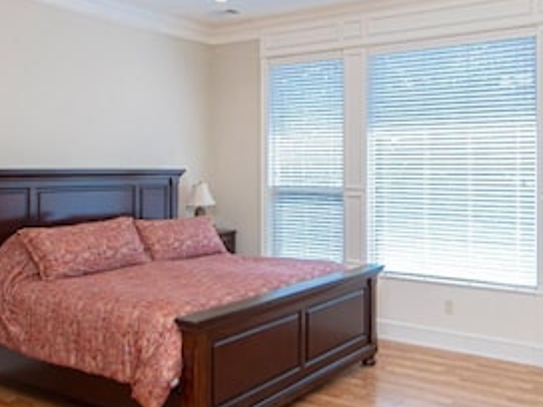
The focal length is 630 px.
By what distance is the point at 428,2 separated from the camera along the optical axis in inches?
191

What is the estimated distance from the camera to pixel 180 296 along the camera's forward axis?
11.5ft

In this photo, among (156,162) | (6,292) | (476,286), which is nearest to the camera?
(6,292)

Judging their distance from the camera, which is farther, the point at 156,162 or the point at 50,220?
the point at 156,162

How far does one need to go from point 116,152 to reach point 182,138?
2.61 ft

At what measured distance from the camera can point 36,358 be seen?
376 centimetres

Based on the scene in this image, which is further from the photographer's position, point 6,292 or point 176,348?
point 6,292

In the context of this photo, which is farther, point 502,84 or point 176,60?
point 176,60

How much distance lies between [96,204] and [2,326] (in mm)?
1260

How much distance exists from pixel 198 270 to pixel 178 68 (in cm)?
239

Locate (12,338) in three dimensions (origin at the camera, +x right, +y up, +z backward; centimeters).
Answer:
(-155, -80, -390)

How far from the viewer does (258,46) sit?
592cm

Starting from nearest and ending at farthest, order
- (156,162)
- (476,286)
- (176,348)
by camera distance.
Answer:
(176,348) → (476,286) → (156,162)

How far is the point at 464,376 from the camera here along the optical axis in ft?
14.3

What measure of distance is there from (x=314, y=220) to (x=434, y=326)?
141 centimetres

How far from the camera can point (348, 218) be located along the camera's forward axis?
5460 mm

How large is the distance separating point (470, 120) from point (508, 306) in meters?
1.43

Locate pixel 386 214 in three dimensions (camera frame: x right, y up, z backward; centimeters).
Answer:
(98, -8, -529)

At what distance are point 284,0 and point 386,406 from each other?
10.9 ft

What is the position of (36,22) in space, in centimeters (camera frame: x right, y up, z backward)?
(-176, 137, -472)

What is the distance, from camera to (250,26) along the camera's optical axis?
592 cm

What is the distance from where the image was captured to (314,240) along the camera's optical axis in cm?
573

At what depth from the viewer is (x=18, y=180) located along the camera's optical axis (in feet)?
14.5
